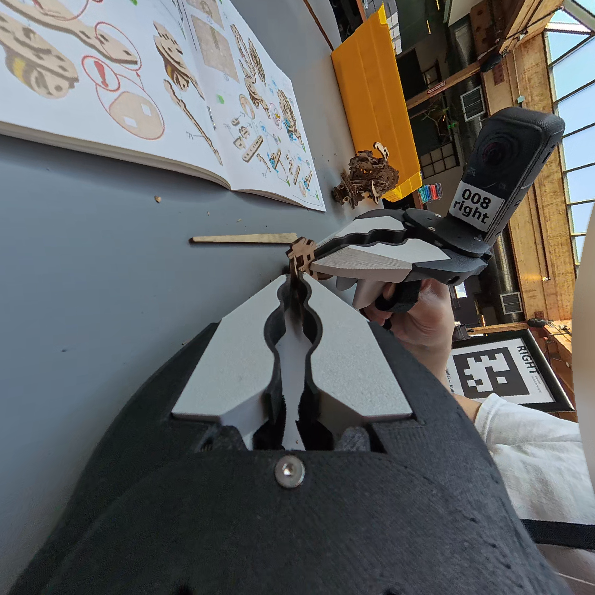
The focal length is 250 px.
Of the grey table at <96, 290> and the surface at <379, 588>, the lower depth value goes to the surface at <379, 588>.
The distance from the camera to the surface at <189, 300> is 0.110 m.
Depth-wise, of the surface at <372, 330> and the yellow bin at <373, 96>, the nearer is the surface at <372, 330>.
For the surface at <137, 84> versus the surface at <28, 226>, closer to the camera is the surface at <28, 226>.
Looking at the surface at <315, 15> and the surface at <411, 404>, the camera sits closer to the surface at <411, 404>.
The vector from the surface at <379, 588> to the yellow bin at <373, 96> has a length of 0.606 m.
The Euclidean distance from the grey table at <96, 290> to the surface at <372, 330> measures 0.094 m.
